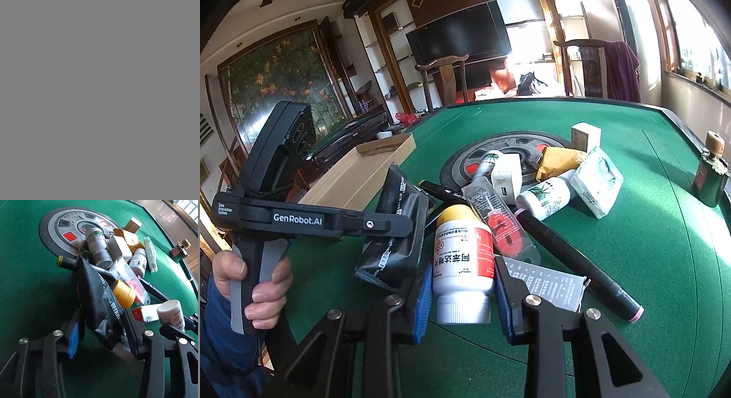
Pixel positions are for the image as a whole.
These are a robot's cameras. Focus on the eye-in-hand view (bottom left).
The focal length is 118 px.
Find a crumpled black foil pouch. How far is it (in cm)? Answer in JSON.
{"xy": [99, 303], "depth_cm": 10.3}
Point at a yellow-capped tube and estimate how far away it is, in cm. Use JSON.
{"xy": [123, 293], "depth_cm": 15.4}
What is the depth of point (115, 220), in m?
0.331
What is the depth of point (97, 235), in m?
0.197
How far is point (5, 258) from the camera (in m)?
0.137
